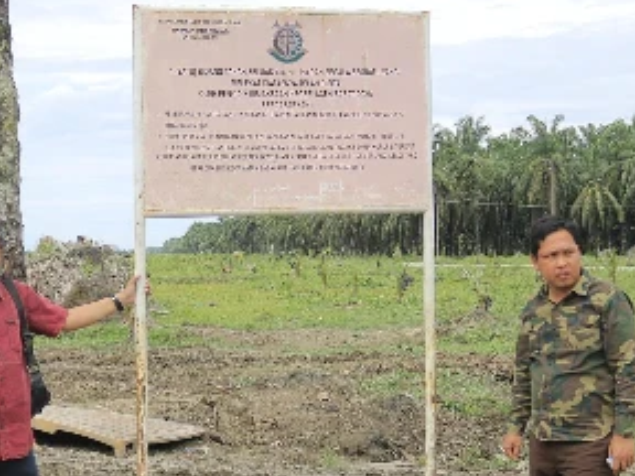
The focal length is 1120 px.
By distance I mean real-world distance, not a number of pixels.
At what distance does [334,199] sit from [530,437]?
138cm

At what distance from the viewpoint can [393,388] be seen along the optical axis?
1303cm

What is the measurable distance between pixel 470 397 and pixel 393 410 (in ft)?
4.20

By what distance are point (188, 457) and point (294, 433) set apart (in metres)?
1.42

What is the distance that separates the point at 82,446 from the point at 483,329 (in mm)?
9297

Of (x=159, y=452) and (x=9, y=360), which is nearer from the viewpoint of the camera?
(x=9, y=360)

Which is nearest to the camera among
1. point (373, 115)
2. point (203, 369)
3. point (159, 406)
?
point (373, 115)

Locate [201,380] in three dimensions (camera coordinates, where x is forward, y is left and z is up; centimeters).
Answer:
(1420, 148, -182)

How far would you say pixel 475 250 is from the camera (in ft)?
206

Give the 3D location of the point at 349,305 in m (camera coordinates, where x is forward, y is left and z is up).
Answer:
(25.06, -0.71, -1.50)

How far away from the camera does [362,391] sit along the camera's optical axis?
42.4ft

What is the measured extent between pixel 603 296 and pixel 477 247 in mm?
57854

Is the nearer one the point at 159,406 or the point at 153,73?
the point at 153,73

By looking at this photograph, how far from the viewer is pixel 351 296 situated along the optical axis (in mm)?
27221

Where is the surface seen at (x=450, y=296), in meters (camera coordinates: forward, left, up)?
(26.53, -3.11, -1.38)

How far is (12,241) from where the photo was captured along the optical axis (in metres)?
5.48

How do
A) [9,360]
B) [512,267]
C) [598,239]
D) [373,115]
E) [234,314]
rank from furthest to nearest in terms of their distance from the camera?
[598,239], [512,267], [234,314], [373,115], [9,360]

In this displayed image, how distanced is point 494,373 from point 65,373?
561cm

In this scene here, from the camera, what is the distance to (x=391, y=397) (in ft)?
39.0

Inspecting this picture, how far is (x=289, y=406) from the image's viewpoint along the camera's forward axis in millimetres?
11905

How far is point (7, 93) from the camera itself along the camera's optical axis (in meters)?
5.55

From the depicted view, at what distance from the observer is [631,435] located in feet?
14.8

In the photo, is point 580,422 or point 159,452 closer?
point 580,422
